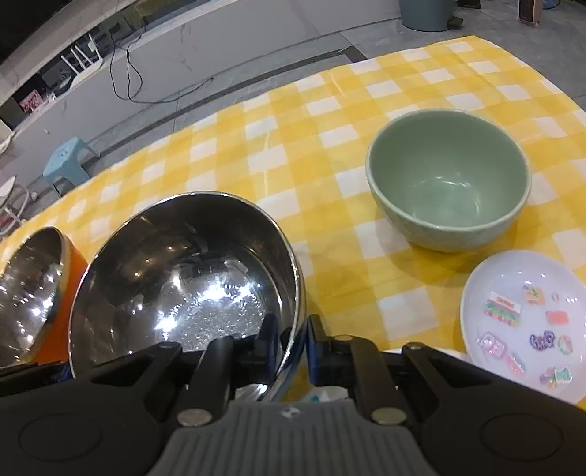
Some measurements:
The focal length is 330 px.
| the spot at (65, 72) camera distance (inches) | 50.7 |
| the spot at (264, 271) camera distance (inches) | 6.6 |
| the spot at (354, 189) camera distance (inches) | 9.5 |
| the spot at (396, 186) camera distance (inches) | 7.8 |
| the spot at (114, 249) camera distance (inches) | 6.4 |
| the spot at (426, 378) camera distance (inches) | 2.7 |
